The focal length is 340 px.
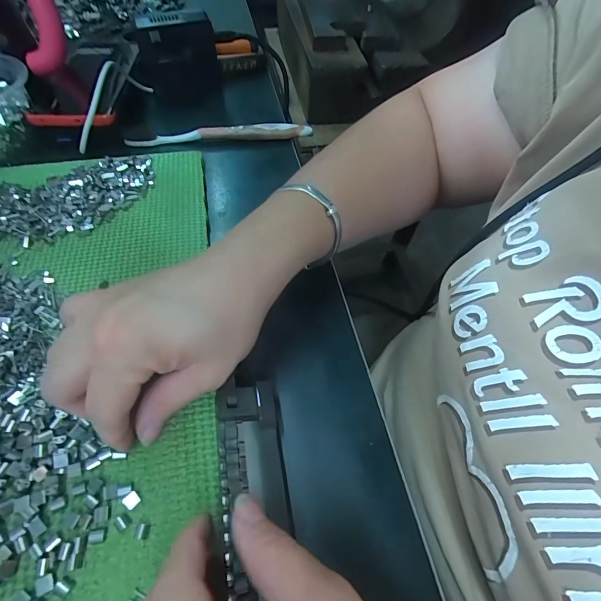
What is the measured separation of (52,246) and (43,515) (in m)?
0.184

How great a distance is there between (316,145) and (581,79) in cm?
24.3

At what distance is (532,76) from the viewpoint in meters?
0.192

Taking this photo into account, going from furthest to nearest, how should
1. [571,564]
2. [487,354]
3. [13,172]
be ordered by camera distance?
[13,172], [487,354], [571,564]

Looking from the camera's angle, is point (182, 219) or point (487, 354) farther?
point (182, 219)

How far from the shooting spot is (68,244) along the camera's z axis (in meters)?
0.261

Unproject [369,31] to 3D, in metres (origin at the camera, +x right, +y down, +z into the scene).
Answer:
(0.073, -0.283, 0.360)

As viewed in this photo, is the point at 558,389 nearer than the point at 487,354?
Yes

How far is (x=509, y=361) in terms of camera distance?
0.141 metres

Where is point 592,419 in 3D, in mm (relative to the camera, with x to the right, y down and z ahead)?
(103, 42, 121)

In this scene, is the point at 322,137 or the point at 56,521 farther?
the point at 322,137

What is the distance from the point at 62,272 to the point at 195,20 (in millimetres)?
289

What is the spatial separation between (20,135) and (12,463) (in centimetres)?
29.0

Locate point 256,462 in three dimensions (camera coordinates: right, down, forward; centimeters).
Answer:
(-2.2, 8.2, 17.3)

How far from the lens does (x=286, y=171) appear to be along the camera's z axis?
0.334 m

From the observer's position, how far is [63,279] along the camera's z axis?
242 millimetres

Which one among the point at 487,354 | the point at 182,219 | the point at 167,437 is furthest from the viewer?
the point at 182,219

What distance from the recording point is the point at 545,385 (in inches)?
5.14

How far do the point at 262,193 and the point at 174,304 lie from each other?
0.213 metres

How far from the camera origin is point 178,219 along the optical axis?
27.8 cm

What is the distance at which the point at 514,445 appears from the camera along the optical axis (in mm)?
128

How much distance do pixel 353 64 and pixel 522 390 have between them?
0.350 meters

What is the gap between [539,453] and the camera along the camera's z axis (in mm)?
123
